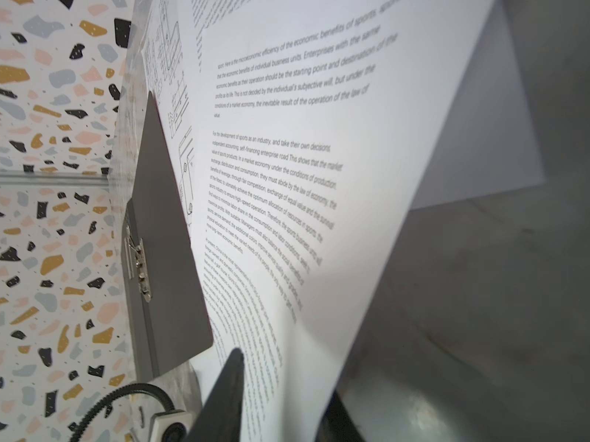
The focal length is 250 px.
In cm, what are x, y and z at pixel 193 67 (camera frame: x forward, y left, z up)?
(20.3, 8.7, 12.3)

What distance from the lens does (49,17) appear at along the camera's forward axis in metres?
0.379

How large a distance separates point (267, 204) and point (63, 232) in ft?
2.962

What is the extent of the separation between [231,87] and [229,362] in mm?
147

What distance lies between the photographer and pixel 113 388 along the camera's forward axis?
0.667m

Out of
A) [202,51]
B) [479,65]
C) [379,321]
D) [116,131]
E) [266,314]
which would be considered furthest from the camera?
[116,131]

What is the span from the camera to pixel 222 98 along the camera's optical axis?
16.6 cm

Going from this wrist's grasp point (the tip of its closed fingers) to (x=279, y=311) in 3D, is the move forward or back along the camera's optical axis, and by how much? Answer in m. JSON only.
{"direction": "forward", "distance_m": 0.040}

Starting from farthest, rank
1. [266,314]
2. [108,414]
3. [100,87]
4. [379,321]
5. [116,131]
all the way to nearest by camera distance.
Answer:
[108,414] > [116,131] > [100,87] > [266,314] > [379,321]

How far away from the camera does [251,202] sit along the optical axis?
14.6 cm

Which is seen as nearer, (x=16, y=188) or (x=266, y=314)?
(x=266, y=314)

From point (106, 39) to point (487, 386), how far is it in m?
0.666

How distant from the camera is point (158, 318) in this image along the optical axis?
1.138 ft

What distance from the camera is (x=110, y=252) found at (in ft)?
2.497

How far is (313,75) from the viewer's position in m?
0.102

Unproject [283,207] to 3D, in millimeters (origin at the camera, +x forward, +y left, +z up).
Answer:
(123, 6, 6)

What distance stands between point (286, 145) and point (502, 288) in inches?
3.57

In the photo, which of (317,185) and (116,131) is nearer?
(317,185)

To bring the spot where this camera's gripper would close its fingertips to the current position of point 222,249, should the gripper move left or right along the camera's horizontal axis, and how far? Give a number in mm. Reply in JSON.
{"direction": "left", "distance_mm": 44}

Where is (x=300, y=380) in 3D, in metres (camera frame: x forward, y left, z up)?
(0.129, -0.002, -0.077)

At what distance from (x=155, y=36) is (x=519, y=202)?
0.384 meters

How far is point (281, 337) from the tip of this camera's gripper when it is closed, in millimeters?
42

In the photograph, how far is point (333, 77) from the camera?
0.309ft

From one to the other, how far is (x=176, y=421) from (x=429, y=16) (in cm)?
29.4

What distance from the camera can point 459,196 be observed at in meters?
0.076

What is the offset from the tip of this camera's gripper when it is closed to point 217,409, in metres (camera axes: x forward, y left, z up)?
(-0.031, 0.010, 0.003)
